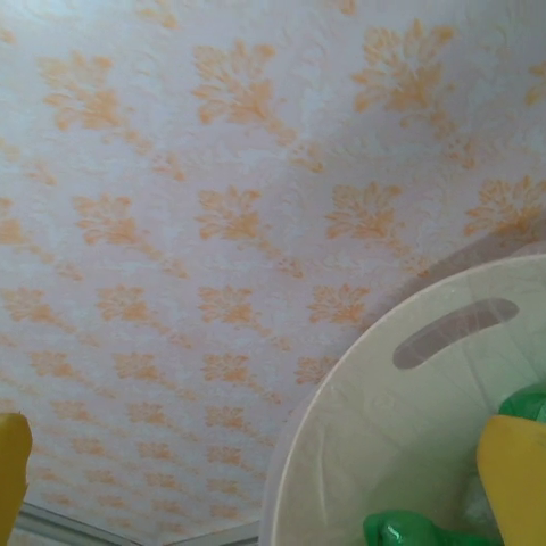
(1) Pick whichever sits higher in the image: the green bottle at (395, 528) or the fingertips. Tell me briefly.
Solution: In the image, the fingertips appear higher than the green bottle at (395, 528).
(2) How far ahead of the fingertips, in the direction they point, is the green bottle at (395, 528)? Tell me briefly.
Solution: The green bottle at (395, 528) is 4.0 in ahead.
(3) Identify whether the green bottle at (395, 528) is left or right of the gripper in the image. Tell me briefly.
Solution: Right, judging by the image.
